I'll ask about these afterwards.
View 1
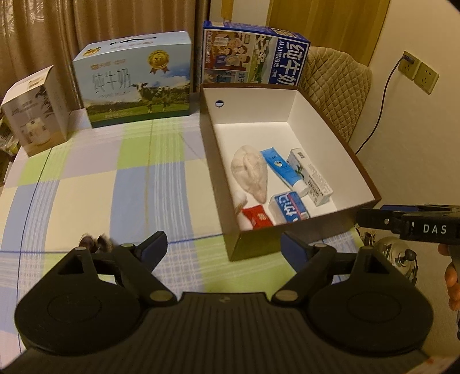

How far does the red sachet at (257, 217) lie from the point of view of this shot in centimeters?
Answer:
I'd estimate 35.1cm.
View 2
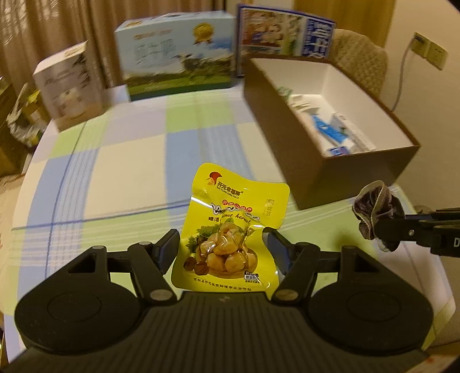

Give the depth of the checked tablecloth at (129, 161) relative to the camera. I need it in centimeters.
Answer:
Its depth is about 36.9cm.
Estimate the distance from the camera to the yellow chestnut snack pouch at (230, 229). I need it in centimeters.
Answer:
It's roughly 14.7cm from the lens.
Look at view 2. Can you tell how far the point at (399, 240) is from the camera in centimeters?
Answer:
Somewhere near 13.6cm.
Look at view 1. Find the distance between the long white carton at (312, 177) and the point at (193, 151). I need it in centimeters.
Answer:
Around 25.2cm, point to point.
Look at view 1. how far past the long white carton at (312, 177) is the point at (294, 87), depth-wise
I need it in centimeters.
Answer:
Estimated 8.1cm.
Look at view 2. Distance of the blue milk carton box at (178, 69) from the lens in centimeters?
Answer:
About 46.1cm.
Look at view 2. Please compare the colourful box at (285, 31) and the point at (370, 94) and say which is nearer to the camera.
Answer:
The point at (370, 94) is nearer the lens.
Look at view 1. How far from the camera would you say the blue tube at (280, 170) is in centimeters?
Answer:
Around 43.4cm.
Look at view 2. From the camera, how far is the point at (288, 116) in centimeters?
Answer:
Roughly 29.3cm from the viewpoint.
